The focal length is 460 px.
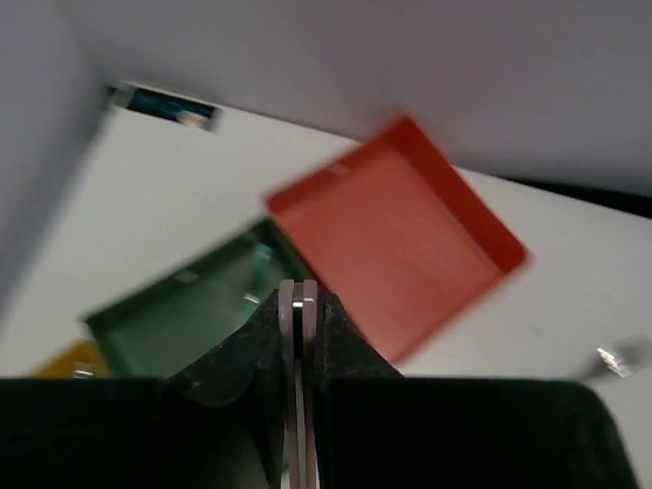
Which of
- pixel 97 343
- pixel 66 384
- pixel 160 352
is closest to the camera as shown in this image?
pixel 66 384

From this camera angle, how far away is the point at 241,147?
1.709ft

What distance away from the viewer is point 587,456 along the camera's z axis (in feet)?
0.100

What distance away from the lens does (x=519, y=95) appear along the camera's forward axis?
0.440 metres

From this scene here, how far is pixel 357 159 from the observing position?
485 mm

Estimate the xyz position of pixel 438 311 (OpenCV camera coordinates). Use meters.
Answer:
(0.115, 0.069, 0.471)

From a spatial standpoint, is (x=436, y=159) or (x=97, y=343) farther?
(x=436, y=159)

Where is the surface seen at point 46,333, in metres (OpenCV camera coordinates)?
(-0.265, 0.085, 0.429)

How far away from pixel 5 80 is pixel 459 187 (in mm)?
439

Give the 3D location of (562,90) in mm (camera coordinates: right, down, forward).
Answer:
(217, -141, 422)

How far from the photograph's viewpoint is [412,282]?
0.480 meters

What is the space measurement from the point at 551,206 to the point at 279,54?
0.349 m

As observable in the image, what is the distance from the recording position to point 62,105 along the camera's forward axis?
1.596 ft

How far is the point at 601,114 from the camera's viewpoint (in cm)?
43.6

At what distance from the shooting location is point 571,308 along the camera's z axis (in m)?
0.488

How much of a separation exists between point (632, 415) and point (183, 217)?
0.499 meters

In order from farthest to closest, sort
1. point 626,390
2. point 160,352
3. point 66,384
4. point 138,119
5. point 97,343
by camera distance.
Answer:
point 138,119, point 626,390, point 160,352, point 97,343, point 66,384

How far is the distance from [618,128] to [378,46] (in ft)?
0.811

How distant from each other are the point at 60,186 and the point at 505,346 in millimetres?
512

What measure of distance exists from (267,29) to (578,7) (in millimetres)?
261

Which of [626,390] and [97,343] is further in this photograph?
[626,390]

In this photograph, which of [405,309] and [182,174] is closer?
[405,309]

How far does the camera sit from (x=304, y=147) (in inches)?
20.81
